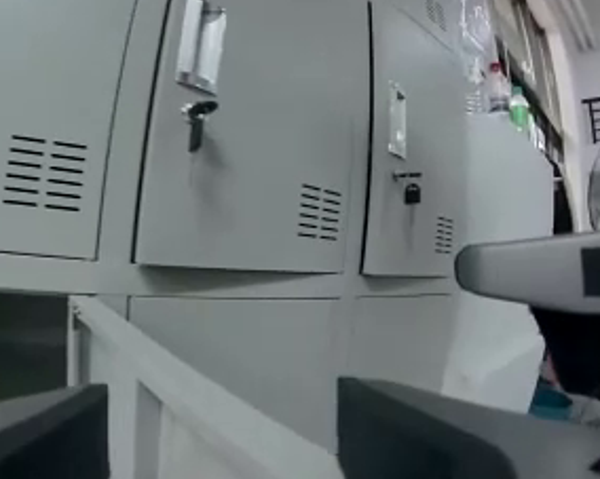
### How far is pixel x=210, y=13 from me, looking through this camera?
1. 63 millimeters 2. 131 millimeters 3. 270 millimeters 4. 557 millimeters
3.

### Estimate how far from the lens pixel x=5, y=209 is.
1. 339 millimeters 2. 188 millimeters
2.

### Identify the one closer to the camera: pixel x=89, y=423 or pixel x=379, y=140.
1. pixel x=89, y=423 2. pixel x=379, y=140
1.

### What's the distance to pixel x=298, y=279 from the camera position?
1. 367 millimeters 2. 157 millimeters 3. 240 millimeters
1.

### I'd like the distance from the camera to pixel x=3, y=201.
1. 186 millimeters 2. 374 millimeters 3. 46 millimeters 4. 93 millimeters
1.

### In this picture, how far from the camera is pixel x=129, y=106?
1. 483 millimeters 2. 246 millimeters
2.

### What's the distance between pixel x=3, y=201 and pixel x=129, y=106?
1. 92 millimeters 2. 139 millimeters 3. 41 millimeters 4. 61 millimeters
2.

